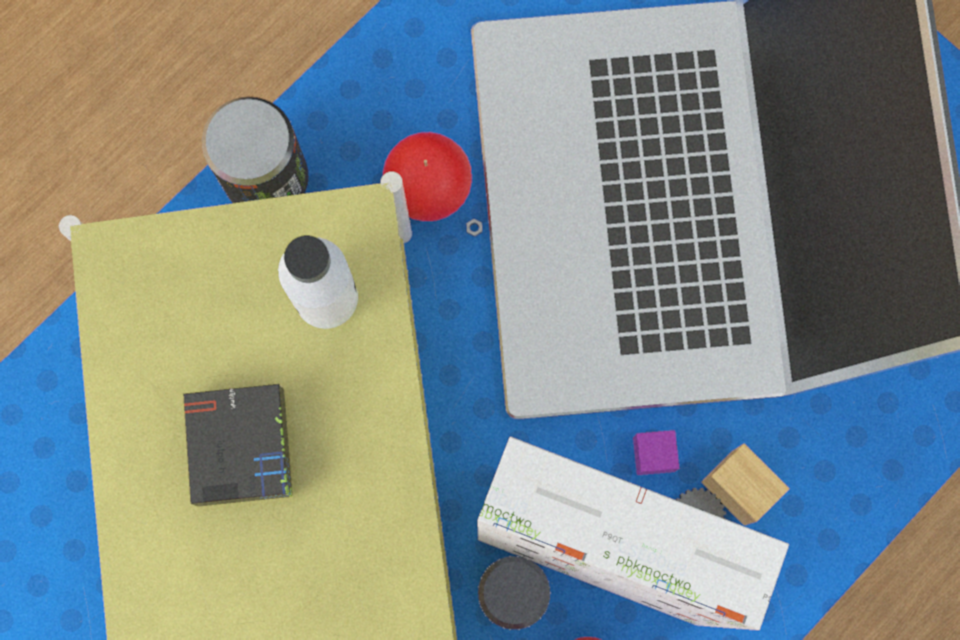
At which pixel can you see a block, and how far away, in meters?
(745, 485), 1.176 meters

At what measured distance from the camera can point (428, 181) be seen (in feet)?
3.98

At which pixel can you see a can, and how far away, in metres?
[514, 593], 1.083 metres

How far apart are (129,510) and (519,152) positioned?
453 mm

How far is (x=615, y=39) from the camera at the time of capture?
129.5 cm

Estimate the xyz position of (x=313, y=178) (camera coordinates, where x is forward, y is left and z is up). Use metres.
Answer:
(1.283, 0.145, 0.123)

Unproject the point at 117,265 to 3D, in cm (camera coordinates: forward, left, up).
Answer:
(110.6, 27.2, 4.1)

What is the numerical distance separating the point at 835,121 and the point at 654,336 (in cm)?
22.9

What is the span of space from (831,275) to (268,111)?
470 millimetres

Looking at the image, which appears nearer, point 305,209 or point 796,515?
point 305,209

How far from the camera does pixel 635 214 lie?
1263 millimetres

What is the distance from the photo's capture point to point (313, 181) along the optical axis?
1283 millimetres

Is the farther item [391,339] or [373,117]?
[373,117]

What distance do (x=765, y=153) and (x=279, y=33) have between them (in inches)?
46.83

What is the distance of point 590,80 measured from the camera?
128.8cm

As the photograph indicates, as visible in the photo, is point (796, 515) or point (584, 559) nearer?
point (584, 559)

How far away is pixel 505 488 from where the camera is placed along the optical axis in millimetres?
953

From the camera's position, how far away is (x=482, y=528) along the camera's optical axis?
1026 mm

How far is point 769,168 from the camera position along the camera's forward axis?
1257 mm
